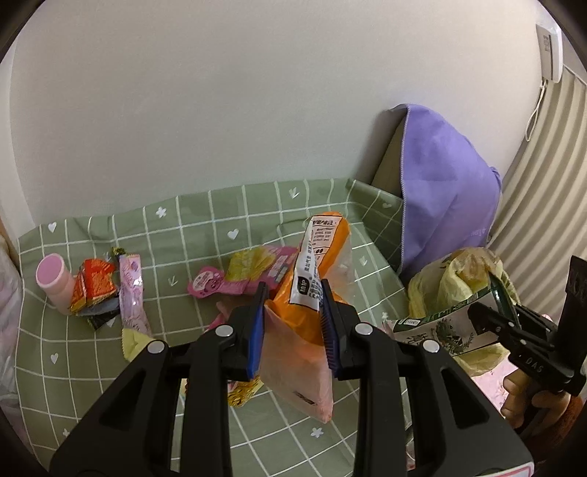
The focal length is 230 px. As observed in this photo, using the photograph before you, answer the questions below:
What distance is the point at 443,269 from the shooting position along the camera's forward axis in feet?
1.015

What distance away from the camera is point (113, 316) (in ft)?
0.654

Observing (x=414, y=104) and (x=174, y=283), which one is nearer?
(x=174, y=283)

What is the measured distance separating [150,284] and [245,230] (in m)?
0.155

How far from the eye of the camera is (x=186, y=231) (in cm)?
28.9

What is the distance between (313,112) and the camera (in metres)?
0.283

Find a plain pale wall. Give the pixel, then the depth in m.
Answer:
(220,92), 0.214 m

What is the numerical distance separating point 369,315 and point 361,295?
0.035m

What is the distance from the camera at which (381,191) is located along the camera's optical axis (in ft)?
1.203

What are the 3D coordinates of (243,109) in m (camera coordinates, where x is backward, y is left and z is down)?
(-0.242, 0.058, -0.155)

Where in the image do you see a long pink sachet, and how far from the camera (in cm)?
(132, 294), 20.5 cm

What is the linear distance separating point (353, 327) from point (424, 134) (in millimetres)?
405

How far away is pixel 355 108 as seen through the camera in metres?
0.302

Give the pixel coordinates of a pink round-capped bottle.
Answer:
(53, 279)

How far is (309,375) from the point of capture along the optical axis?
0.096 meters

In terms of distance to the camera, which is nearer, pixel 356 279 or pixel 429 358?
pixel 429 358

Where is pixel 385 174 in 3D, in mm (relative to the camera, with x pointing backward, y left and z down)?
(-391, -181, -117)

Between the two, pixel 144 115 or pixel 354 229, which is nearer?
pixel 144 115

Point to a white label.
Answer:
(316,294)

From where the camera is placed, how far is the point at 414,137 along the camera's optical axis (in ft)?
1.078

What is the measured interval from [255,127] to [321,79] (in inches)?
4.47
